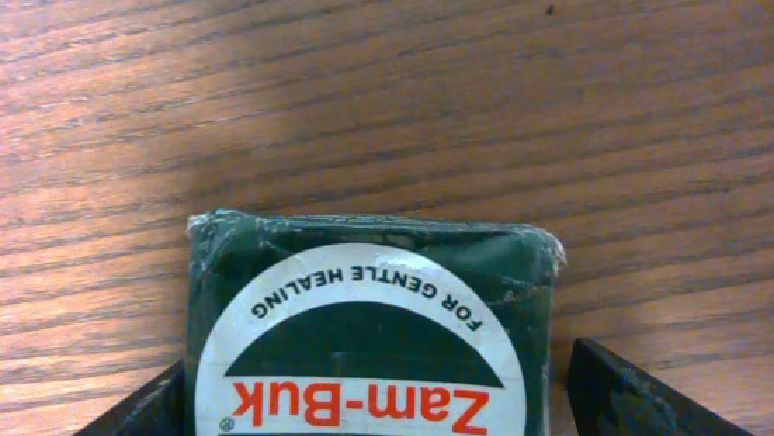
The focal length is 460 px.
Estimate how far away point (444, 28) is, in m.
0.101
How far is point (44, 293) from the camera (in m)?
0.105
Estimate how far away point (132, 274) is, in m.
0.104
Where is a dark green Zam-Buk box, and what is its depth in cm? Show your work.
Pixel: (368, 355)
Endpoints: (187, 345), (547, 356)
Span in the image = √((547 - 187)² + (356 - 345)²) = 360 px
True span ≈ 6.1 cm
Distance from the camera = focal length · true span / span in the image = 460 · 6.1 / 360 = 7.8 cm
